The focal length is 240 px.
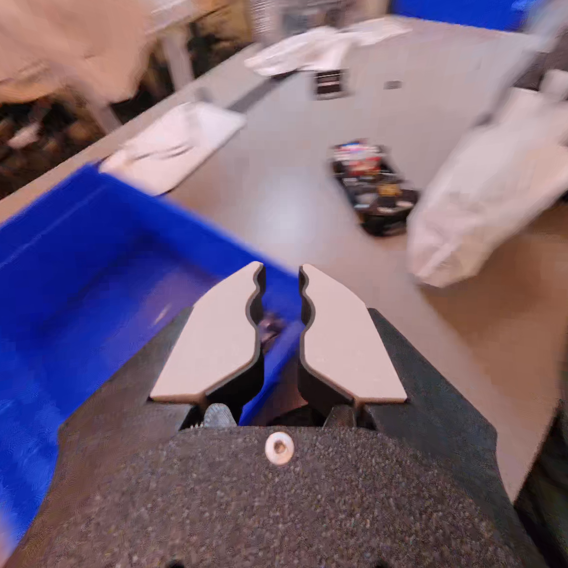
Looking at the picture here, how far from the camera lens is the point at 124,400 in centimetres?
6.1

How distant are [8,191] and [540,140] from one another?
2.573 metres

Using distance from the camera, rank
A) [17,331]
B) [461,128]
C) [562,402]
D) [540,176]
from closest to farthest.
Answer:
1. [540,176]
2. [562,402]
3. [17,331]
4. [461,128]

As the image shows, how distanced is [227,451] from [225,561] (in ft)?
0.049

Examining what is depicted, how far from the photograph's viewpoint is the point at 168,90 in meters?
1.726

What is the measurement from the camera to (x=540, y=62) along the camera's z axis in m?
0.224

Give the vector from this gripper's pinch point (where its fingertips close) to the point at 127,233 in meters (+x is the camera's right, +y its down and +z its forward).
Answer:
(-0.213, -0.059, 0.182)

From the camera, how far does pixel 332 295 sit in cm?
10.0

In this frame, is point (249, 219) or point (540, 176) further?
point (249, 219)

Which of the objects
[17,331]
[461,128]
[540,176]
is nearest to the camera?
[540,176]

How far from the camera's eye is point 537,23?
55.6 centimetres

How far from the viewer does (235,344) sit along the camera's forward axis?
77mm

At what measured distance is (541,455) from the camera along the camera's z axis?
20.4 cm

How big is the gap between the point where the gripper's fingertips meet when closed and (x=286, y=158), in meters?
0.307

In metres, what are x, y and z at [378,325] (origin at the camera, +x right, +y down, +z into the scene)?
(0.034, 0.015, 0.086)

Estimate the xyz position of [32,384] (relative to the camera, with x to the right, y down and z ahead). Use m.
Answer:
(-0.233, 0.093, 0.221)

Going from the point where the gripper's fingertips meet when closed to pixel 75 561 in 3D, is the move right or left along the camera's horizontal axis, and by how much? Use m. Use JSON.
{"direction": "left", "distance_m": 0.030}

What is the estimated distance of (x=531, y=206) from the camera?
0.554ft

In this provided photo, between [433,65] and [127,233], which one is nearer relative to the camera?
[127,233]

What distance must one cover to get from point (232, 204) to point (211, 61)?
2543mm

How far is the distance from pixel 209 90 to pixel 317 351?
0.635m

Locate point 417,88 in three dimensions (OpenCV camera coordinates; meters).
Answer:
(0.238, -0.349, 0.425)

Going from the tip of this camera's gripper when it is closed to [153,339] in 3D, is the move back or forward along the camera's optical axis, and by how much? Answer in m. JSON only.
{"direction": "back", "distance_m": 0.065}

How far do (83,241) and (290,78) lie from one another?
495 mm

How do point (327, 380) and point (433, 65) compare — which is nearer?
point (327, 380)

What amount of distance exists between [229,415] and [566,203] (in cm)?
44.0

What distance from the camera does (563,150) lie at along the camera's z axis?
154mm
